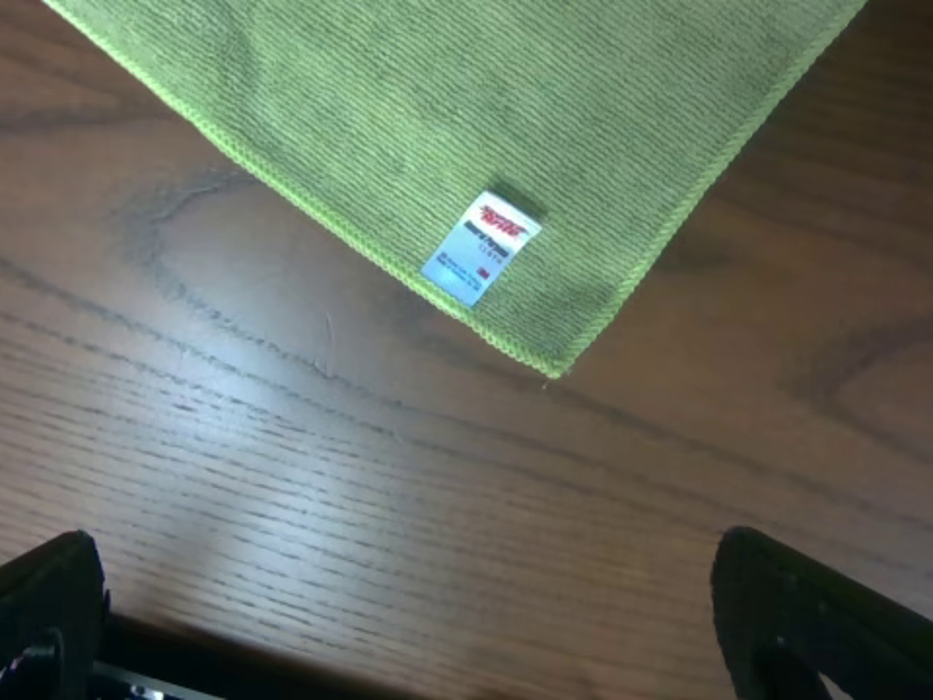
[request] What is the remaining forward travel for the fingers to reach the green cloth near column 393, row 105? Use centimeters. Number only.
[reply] 14.1
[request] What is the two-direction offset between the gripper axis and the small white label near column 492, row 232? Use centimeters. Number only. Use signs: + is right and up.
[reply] (3.0, 2.0)
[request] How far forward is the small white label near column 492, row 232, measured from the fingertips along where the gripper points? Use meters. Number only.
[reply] 0.130
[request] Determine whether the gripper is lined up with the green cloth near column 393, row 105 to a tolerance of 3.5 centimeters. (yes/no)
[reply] no
